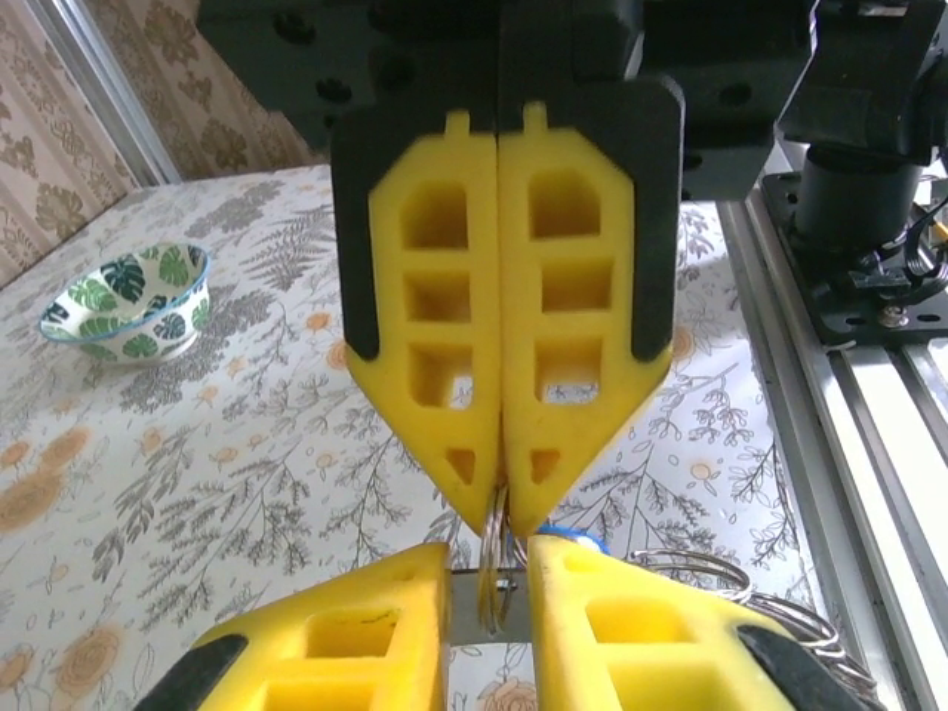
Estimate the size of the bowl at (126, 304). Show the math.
Physical size ≈ 11.9 cm
Edge pixels: (47, 306), (210, 300)
Size in the image = √((210 − 47)² + (306 − 300)²) = 163 px
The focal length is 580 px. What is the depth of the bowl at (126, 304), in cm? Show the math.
Distance = focal length × physical size ÷ size in the image = 580 × 11.9 ÷ 163 = 42.3 cm
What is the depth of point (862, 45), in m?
0.278
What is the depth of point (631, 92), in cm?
7.9
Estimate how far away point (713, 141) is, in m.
0.116
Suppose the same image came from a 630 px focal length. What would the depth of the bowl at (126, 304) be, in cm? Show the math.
Distance = focal length × physical size ÷ size in the image = 630 × 11.9 ÷ 163 = 46.0 cm
